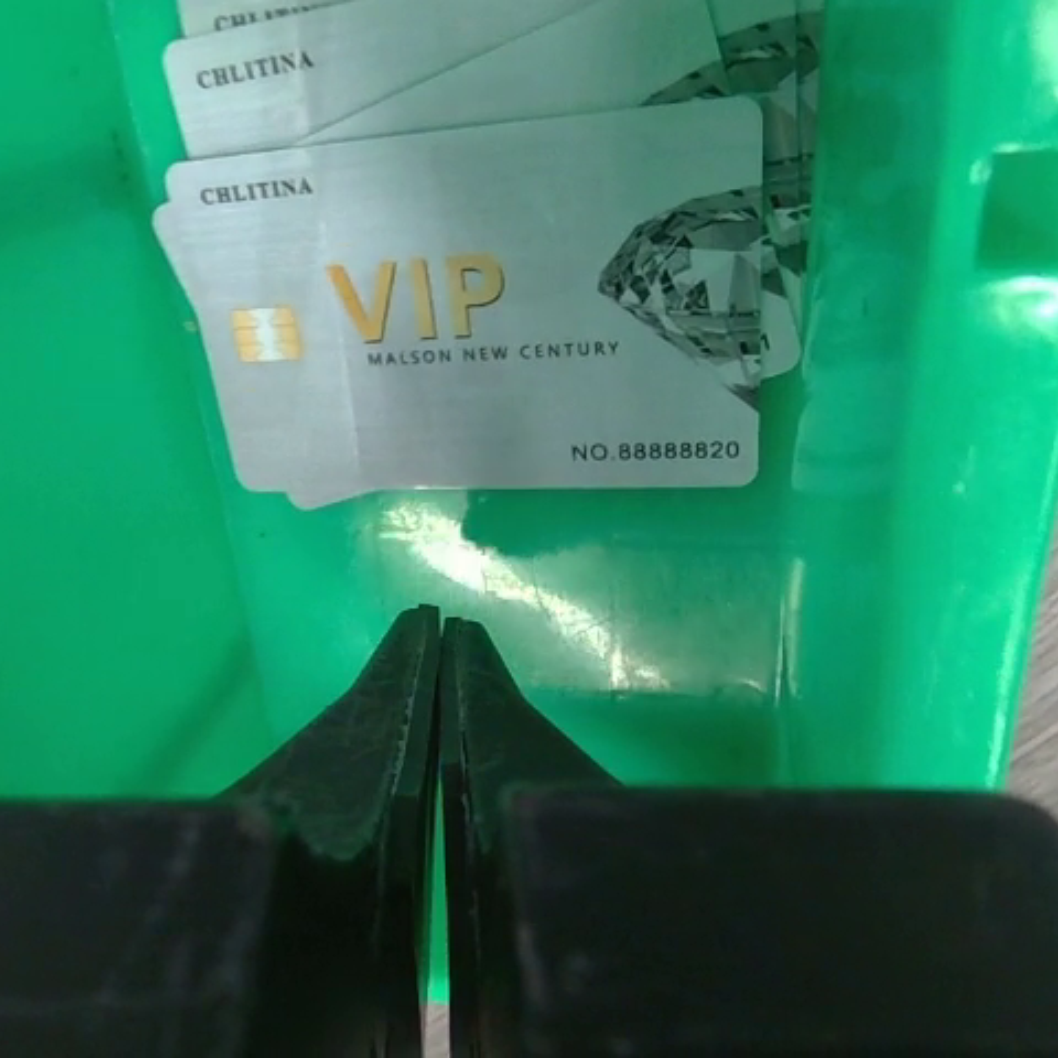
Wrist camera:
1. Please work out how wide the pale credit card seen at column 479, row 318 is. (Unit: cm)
5.4 centimetres
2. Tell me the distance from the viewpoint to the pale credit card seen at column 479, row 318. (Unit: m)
0.143 metres
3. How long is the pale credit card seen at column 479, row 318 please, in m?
0.085 metres
